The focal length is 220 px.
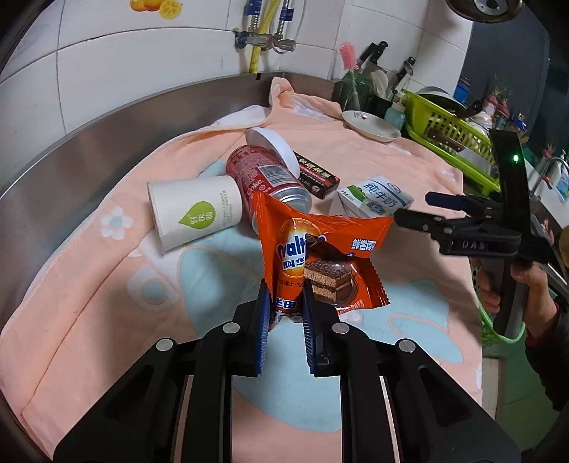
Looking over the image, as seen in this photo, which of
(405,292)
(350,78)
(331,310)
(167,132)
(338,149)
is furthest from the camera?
(350,78)

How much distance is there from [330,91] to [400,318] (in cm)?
64.0

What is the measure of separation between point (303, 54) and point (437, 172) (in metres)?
0.524

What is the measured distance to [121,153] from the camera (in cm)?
20.7

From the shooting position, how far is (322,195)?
0.949 feet

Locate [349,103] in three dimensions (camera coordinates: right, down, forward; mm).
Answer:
(214, -424, 628)

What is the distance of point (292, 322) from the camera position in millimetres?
172

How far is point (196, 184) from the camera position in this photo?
0.601 ft

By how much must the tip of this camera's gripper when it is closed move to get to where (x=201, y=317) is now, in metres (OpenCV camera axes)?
(-0.069, 0.036, 0.029)

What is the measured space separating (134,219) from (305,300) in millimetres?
203

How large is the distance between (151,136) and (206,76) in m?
0.177

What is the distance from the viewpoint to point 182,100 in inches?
10.64

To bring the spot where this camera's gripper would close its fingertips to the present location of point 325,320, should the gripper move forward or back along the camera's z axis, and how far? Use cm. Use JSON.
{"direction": "back", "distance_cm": 4.6}

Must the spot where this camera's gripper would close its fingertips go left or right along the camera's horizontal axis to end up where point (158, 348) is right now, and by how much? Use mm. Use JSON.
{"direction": "left", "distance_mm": 45}

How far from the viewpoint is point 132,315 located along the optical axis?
0.470 feet

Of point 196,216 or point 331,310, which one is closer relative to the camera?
point 331,310

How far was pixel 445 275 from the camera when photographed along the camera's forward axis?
23.3 cm

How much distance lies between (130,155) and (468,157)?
0.783 metres

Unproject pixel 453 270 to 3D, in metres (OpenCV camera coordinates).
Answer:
(0.238, 0.057, 0.240)

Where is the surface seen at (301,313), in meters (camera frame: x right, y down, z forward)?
(0.008, 0.044, 0.109)

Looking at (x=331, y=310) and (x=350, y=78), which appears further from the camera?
(x=350, y=78)

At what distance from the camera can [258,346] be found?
71 mm

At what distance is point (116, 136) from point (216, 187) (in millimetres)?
159

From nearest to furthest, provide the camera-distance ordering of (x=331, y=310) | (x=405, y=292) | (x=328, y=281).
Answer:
(x=331, y=310)
(x=328, y=281)
(x=405, y=292)

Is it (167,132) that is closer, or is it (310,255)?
(310,255)

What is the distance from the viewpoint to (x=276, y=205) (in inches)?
4.58

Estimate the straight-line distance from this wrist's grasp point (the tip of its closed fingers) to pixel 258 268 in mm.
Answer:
78
